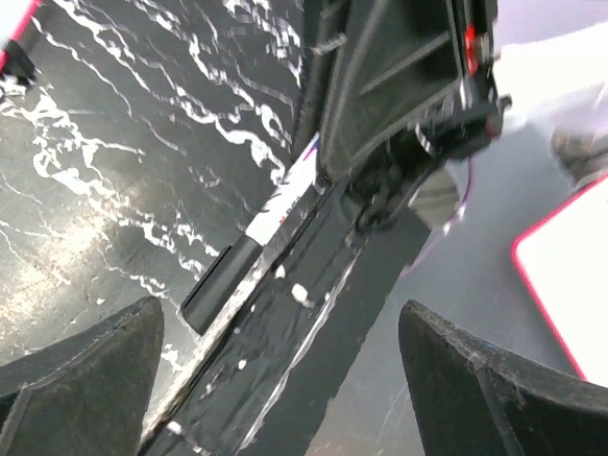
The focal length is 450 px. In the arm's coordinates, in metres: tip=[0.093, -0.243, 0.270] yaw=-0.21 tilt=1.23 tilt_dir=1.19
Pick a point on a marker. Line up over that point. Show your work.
Marker: at (207, 300)
Where the gripper would land: (144, 361)
Gap right in the image ~ -0.018 m (measured in the arm's xy plane; from this camera angle, the point appears right of the landing spot)
Gap up in the image ~ 0.006 m
Image right, in the arm's axes = (cos(yaw), sin(yaw)) = (cos(-0.21), sin(-0.21)) = (0.978, -0.208)
Image up, in the arm's axes = (-sin(yaw), cos(yaw)) = (0.208, 0.978)
Move = gap right * image right + gap up * image up = -0.018 * (0.978, -0.208) + 0.006 * (0.208, 0.978) = (-0.016, 0.010) m
Goal = tip + move = (0.093, -0.243) + (-0.016, 0.010) = (0.077, -0.233) m
Length of the move = sqrt((-0.016)**2 + 0.010**2) = 0.019 m
Lined up already (within 0.02 m)? 0.019 < 0.02, so yes
